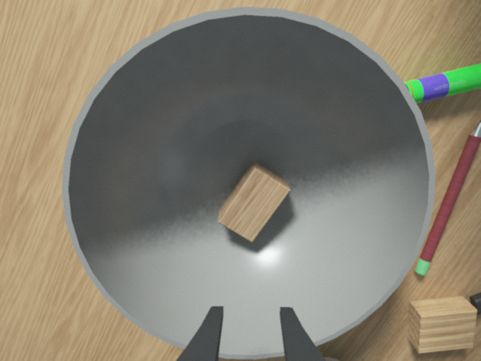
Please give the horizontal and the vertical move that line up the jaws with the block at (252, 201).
Right: 0.1 cm / up: 1.4 cm
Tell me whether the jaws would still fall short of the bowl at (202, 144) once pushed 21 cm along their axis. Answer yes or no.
No
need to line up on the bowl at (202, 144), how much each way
Left: 3.3 cm / up: 4.9 cm
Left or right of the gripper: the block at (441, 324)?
Right
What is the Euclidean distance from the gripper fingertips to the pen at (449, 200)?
18.5 cm
